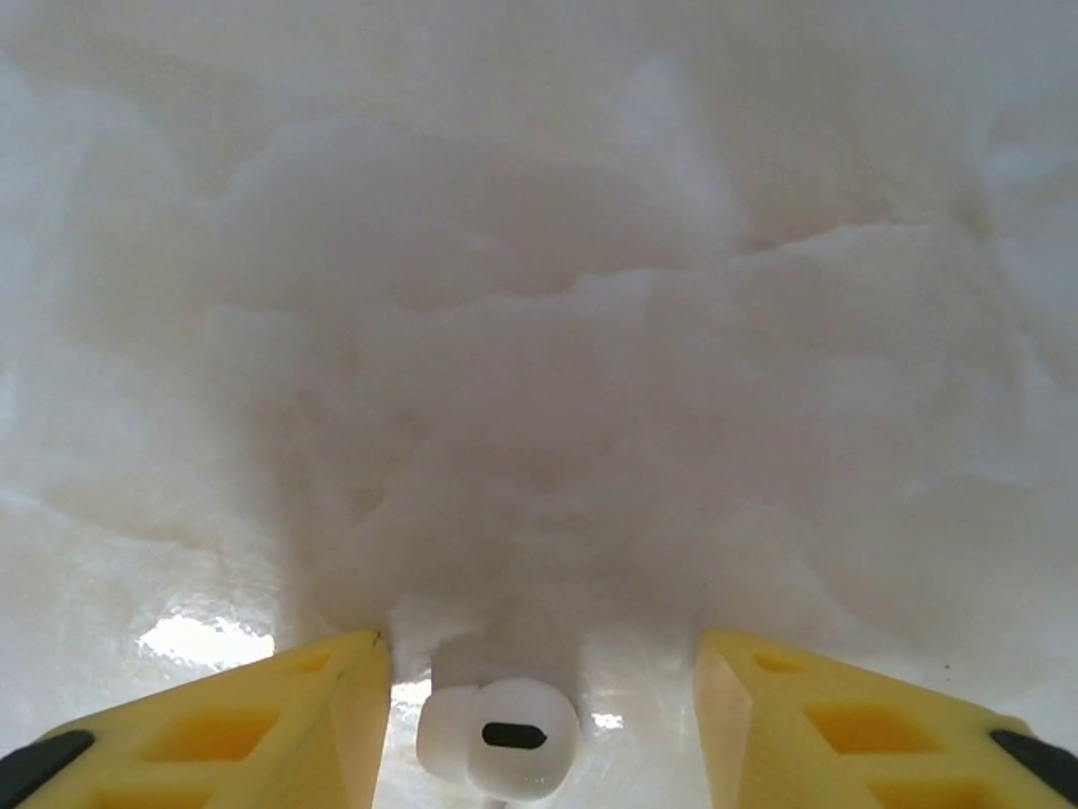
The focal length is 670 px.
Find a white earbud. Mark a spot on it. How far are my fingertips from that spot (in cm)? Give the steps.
Where the fingertips would meet: at (543, 662), depth ≈ 9.3 cm
White earbud: at (502, 737), depth ≈ 8.6 cm
Forward = object depth − fingertip depth = 8.6 − 9.3 = -0.7 cm
Right of the fingertips ≈ -0.5 cm
Down from the fingertips ≈ 0.7 cm
Distance = √(forward² + right² + down²) = √((-0.7)² + (-0.5)² + 0.7²) = 1.1 cm
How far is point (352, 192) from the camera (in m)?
0.081
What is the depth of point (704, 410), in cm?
8.9
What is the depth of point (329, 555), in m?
0.092
